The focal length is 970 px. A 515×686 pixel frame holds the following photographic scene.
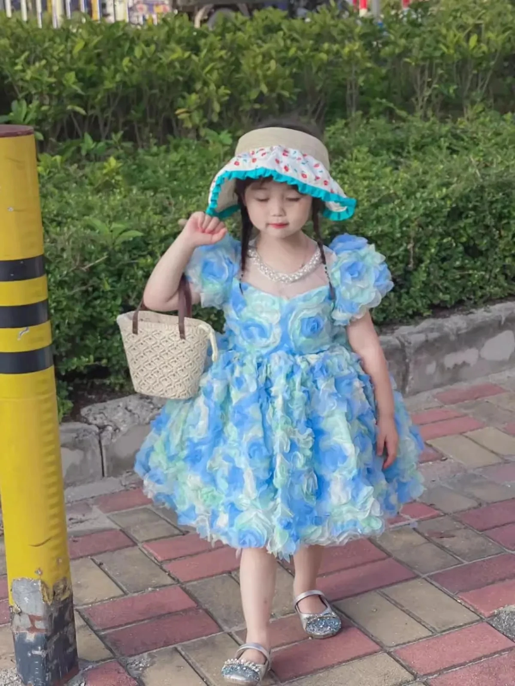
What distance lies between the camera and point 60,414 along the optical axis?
353 centimetres

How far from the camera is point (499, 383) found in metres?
4.50

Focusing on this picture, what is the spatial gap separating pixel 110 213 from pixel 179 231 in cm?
33

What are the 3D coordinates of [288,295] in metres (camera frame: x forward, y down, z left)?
(2.48, -0.12, -0.08)

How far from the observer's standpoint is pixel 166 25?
18.8 ft

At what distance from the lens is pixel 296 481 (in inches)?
93.8

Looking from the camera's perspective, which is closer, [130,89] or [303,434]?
[303,434]

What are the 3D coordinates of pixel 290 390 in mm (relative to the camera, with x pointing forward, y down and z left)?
(2410, 118, -81)

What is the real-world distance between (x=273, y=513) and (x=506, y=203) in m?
2.71

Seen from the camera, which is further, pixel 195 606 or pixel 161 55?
pixel 161 55

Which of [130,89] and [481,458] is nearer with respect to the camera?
[481,458]

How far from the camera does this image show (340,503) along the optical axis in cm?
242

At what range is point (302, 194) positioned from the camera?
2.40m

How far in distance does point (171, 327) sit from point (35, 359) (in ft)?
1.21

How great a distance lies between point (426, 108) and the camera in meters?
6.34

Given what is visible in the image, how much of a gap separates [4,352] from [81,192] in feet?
8.29

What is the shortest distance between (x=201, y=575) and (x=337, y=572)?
418 millimetres

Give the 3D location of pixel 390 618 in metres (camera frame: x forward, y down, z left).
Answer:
(2.75, 0.78, -0.38)

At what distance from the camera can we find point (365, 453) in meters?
2.47

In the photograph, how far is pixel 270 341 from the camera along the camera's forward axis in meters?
2.46

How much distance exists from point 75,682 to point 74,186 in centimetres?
272

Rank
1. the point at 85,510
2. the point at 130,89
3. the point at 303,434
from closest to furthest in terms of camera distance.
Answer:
the point at 303,434
the point at 85,510
the point at 130,89

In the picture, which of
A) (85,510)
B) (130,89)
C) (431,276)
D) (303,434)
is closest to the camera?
(303,434)
